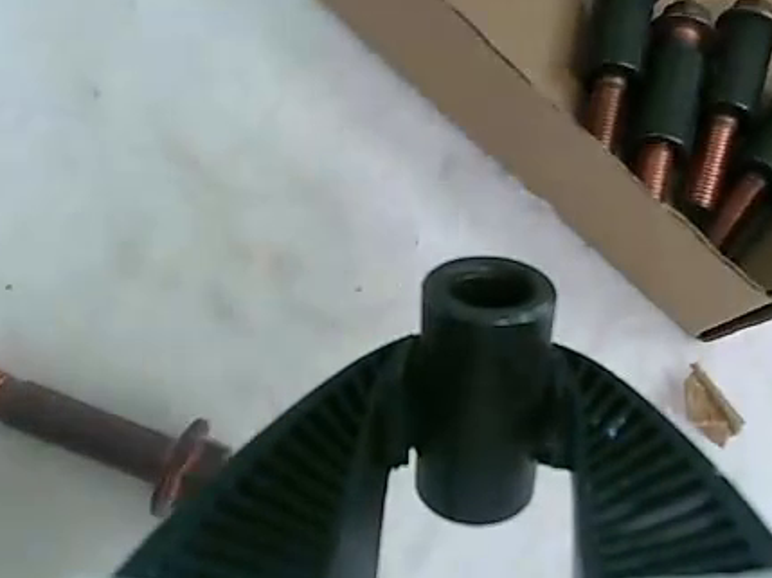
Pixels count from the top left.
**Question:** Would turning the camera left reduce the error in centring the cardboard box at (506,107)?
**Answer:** No.

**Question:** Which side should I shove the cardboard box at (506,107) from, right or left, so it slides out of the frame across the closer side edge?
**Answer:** Left.

